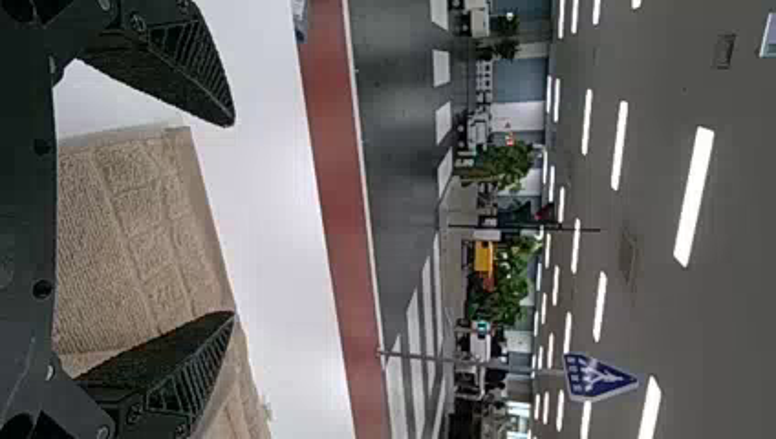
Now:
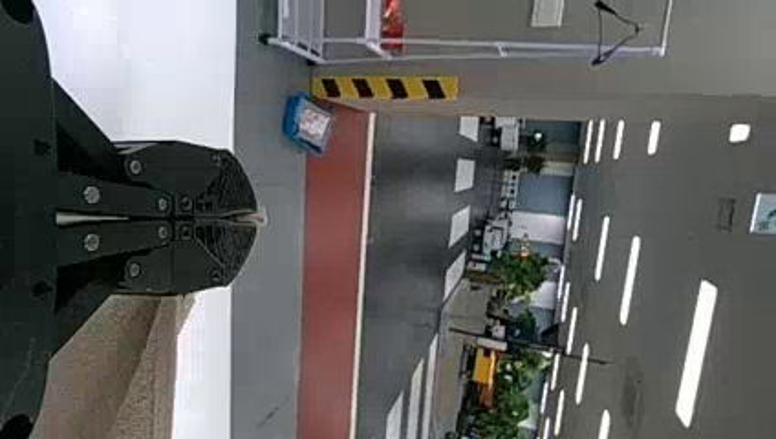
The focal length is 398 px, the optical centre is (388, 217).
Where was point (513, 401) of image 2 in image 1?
[513, 283]
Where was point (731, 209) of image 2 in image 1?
[730, 44]
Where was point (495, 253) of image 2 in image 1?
[480, 146]
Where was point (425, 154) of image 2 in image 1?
[402, 45]
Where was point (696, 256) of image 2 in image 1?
[690, 105]
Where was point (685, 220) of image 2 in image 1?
[677, 71]
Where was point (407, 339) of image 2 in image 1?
[412, 239]
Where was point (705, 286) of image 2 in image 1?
[701, 133]
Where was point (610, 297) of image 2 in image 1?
[598, 169]
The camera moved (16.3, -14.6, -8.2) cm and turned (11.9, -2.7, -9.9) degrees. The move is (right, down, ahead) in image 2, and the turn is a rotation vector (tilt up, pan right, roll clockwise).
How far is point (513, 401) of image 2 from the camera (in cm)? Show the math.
Same point in image 1: (513, 283)
Lens distortion: small
Corrected for the turn = (513, 283) rotated by (-11.9, 2.7, 9.9) degrees = (521, 398)
Parallax in x = 521 − 513 = 8 px, too small to triangulate
Depth by eye ≈ 1030.7 cm
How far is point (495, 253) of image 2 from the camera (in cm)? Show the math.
Same point in image 1: (480, 146)
Lens distortion: small
Corrected for the turn = (480, 146) rotated by (-11.9, 2.7, 9.9) degrees = (503, 247)
Parallax in x = 503 − 495 = 8 px, too small to triangulate
Depth by eye ≈ 952.5 cm
